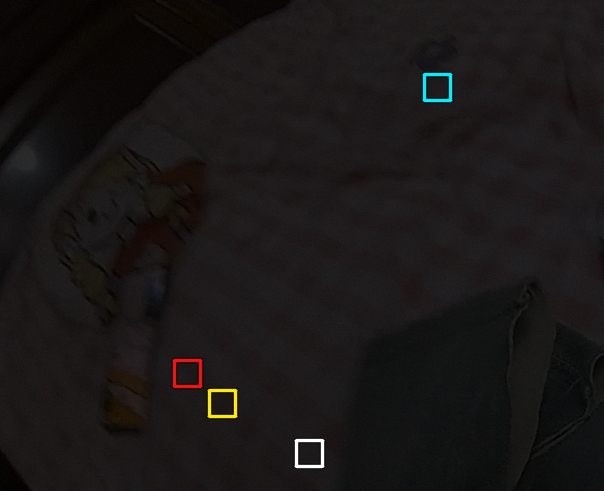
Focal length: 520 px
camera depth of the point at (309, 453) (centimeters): 27.2
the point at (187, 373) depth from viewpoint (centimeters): 38.5
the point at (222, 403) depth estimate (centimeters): 34.6
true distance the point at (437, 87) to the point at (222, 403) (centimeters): 31.4
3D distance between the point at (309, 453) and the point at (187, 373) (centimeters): 14.7
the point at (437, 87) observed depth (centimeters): 44.3
